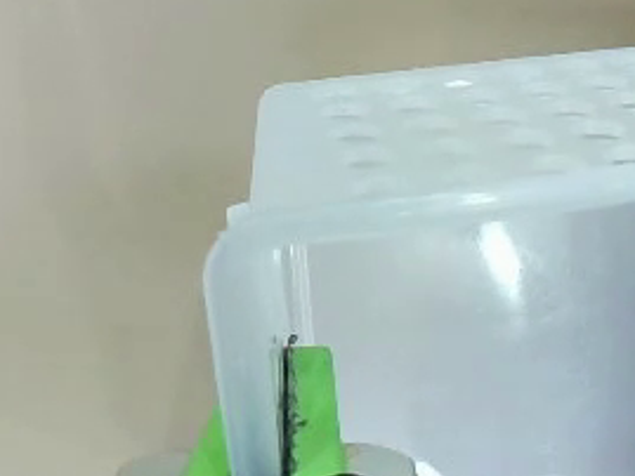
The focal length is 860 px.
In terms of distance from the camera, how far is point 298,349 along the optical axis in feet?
0.486

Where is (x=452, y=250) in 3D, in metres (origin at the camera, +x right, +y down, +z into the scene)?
(0.035, 0.004, 0.220)

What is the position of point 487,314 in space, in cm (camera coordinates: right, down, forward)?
(4.6, 2.1, 23.0)

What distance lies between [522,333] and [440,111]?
0.347 ft

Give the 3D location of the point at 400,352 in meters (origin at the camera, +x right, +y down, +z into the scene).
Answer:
(0.023, 0.031, 0.231)

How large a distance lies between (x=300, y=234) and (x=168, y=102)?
5.19 inches

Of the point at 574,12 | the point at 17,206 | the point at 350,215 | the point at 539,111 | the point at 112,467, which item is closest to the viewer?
the point at 350,215

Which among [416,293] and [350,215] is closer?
[350,215]

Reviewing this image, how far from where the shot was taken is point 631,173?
0.372 feet

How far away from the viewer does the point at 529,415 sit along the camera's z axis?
0.244 metres

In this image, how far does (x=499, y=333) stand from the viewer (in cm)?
23.3

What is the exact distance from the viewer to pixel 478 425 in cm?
24.3

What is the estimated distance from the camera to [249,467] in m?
0.121

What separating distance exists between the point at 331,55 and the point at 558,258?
0.268 ft

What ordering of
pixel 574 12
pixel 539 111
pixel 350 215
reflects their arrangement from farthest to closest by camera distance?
pixel 574 12 → pixel 539 111 → pixel 350 215

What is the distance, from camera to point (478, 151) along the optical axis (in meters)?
0.126

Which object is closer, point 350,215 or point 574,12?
point 350,215

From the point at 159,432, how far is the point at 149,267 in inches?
2.24

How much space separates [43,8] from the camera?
8.77 inches

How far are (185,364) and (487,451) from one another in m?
0.094

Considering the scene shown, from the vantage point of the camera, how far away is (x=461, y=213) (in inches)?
4.38

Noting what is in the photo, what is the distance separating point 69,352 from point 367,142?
159 millimetres

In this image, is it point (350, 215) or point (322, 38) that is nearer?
point (350, 215)
